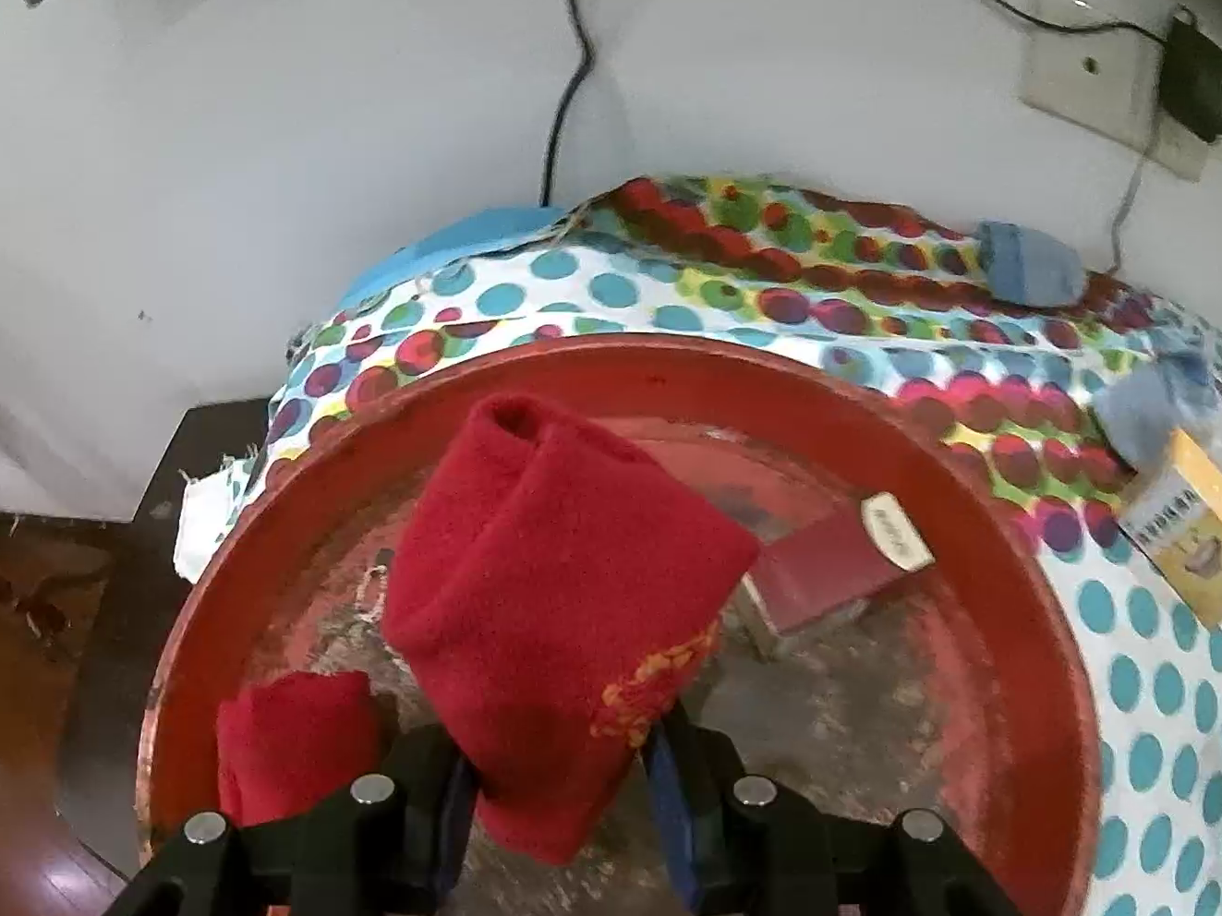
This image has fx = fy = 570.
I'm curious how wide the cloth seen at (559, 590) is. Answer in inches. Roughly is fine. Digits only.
2
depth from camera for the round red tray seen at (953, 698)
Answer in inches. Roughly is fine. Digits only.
6
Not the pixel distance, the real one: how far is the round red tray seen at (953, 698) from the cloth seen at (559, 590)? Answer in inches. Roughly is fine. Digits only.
6
